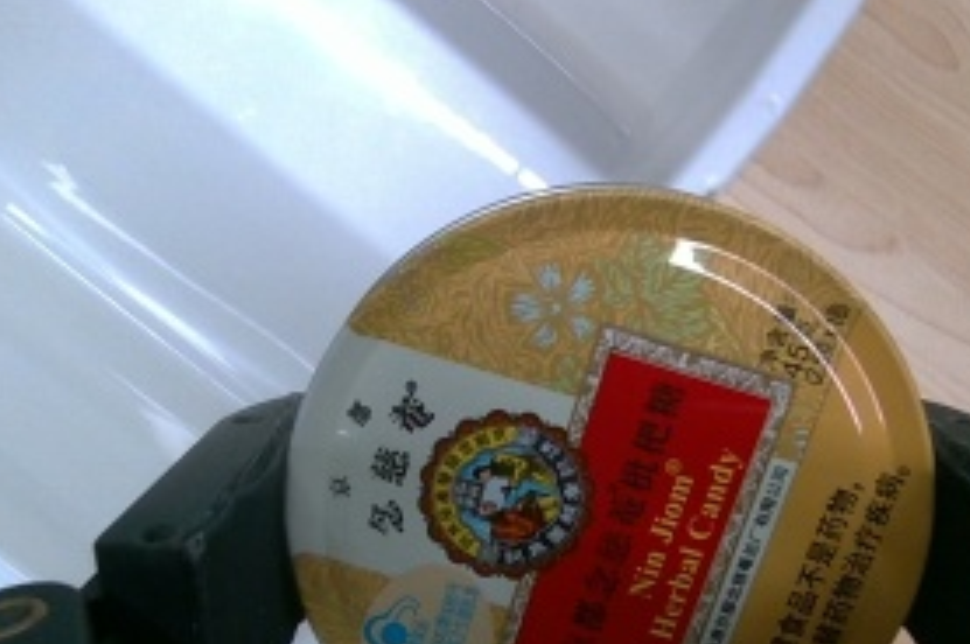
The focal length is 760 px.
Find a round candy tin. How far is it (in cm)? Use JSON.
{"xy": [611, 463], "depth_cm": 8.0}
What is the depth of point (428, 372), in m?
0.08
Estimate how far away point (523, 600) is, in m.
0.08
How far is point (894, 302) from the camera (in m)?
0.25
